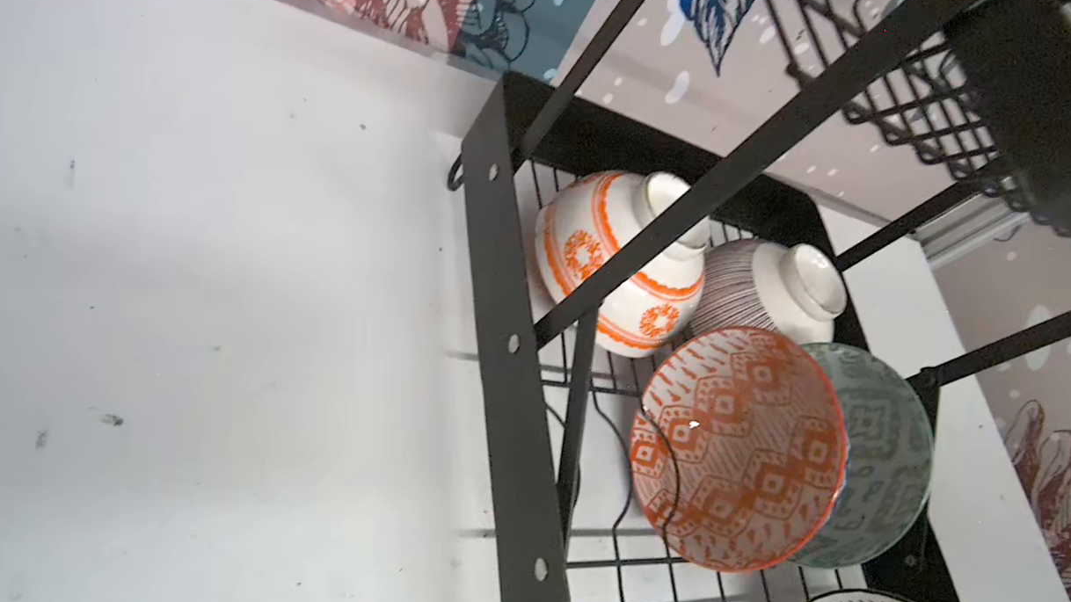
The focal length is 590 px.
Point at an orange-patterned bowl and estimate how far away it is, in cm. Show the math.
Pixel: (740, 444)
Opposite edges: (631, 449), (847, 449)
Apparent size = 847 - 631 = 216 px
Physical size ≈ 11.3 cm
Distance = focal length × physical size / apparent size = 590 × 11.3 / 216 = 30.9 cm
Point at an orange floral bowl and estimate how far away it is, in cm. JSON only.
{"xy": [600, 213], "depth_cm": 32.7}
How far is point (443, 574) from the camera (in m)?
0.279
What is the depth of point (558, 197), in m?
0.352
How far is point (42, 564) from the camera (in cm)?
21.2
